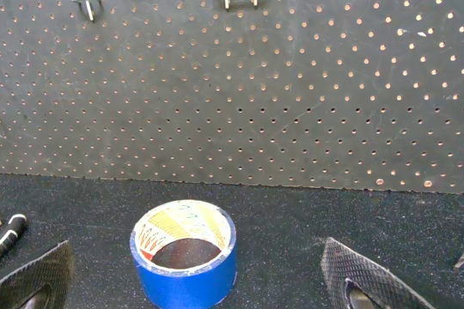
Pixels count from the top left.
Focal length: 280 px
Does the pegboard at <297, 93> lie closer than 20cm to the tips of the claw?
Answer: No.
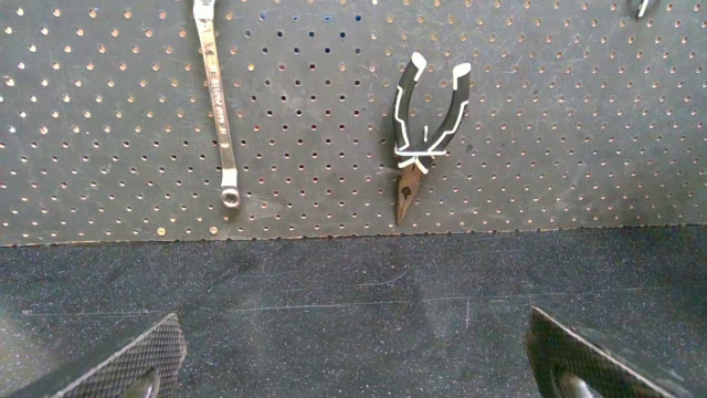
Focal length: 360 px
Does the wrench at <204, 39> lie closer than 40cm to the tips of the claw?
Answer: Yes.
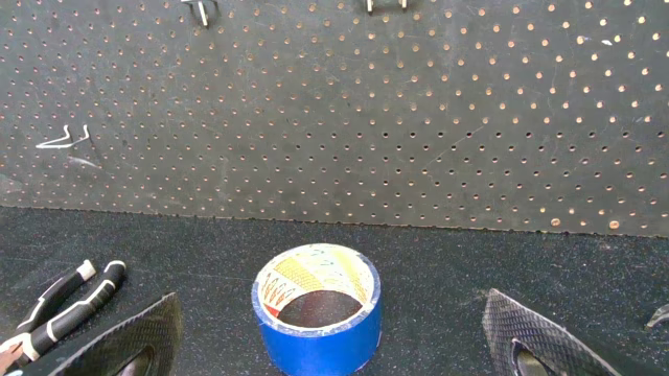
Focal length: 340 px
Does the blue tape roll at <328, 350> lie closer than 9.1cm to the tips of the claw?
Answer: No.
